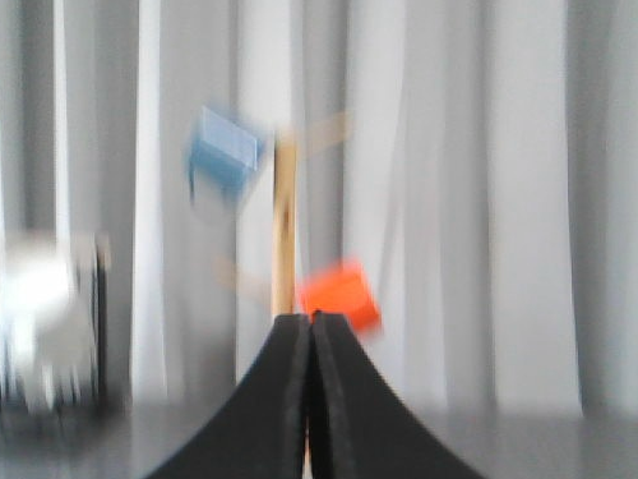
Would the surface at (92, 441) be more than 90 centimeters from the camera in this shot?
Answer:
no
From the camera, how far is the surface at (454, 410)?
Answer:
73.4 centimeters
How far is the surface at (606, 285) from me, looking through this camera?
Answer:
74.5 centimeters
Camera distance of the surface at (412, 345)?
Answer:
76.4 centimeters
